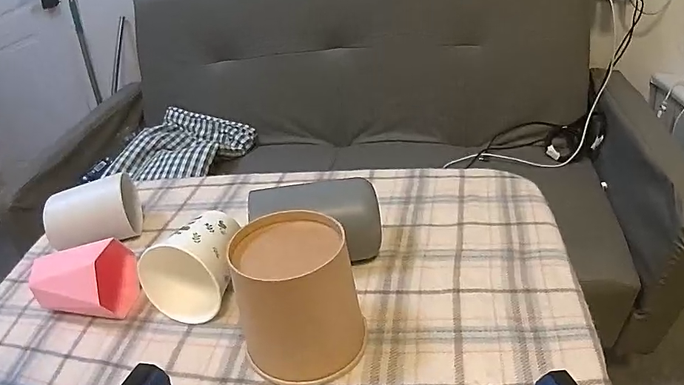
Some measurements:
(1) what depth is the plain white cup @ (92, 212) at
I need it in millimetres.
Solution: Depth: 419 millimetres.
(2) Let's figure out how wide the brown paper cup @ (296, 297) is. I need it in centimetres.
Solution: Something like 7.4 centimetres.
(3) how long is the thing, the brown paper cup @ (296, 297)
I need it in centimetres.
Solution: Best guess, 11.8 centimetres.
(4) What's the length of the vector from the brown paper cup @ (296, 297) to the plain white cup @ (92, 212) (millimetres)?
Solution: My estimate is 295 millimetres.
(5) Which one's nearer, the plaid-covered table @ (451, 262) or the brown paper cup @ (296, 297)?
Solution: I'd say the brown paper cup.
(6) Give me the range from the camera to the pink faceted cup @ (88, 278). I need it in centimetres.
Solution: Roughly 32.5 centimetres.
